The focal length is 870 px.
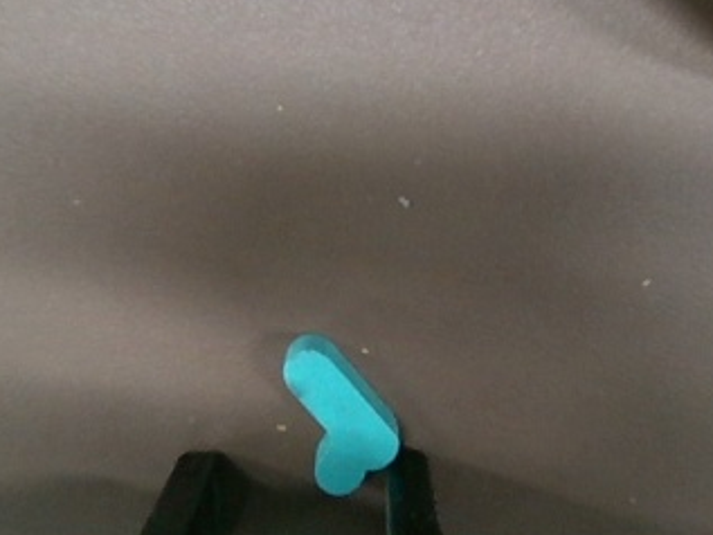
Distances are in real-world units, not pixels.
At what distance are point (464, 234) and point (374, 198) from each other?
0.016 m

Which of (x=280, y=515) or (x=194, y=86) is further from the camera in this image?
(x=280, y=515)

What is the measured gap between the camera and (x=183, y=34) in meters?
0.138

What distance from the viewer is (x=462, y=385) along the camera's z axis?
15.6cm

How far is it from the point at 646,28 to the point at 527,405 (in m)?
0.068

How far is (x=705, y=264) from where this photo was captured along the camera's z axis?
0.150m

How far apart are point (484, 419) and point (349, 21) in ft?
0.240

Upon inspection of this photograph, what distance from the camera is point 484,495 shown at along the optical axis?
162 millimetres

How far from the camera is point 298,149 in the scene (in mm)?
143

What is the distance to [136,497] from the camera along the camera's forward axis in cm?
16.1

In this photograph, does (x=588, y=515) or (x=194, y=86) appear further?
(x=588, y=515)

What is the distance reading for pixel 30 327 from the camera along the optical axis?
15.2 cm

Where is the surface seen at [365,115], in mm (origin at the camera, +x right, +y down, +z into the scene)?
(1, -25, 142)

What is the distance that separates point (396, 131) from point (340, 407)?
0.047 m

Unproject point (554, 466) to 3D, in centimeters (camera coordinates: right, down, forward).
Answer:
(3.5, 3.5, 16.0)

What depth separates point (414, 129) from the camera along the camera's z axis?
14.2cm

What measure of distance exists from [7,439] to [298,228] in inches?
2.54

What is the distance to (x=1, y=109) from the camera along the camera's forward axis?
141 mm

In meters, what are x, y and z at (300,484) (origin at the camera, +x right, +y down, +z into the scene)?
(-0.010, 0.039, 0.161)
